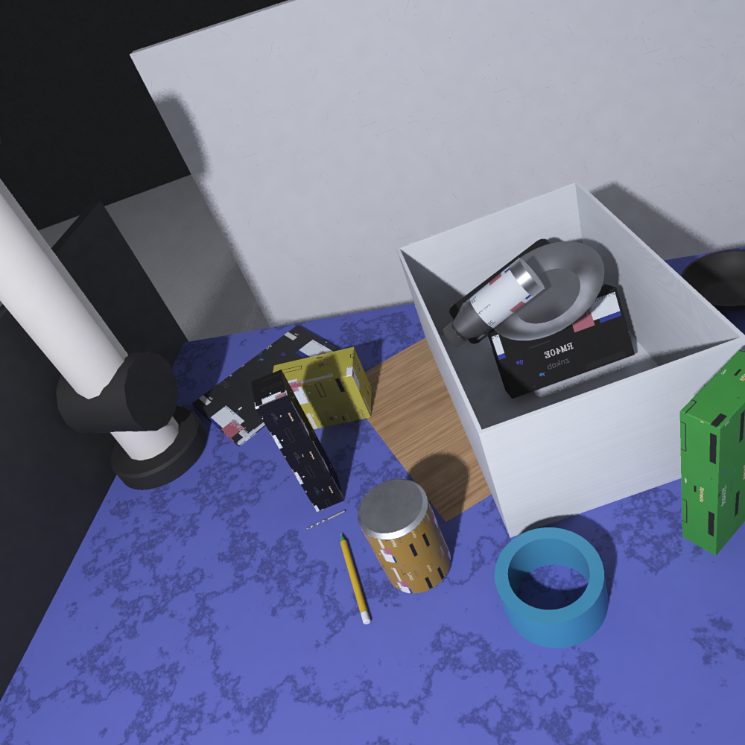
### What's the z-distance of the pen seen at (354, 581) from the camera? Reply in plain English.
Estimated at 747 millimetres.

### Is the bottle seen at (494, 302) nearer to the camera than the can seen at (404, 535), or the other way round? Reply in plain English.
The can is nearer.

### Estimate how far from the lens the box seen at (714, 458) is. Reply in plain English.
Approximately 565 millimetres.

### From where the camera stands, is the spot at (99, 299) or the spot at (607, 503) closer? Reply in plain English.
That's the spot at (607, 503).

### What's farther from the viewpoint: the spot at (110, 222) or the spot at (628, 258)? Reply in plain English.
The spot at (110, 222) is further away.

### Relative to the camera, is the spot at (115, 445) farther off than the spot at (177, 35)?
No

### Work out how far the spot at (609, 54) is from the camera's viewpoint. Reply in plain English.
About 1134 millimetres.

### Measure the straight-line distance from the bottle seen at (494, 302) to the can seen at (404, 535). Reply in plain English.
Around 299 millimetres, point to point.

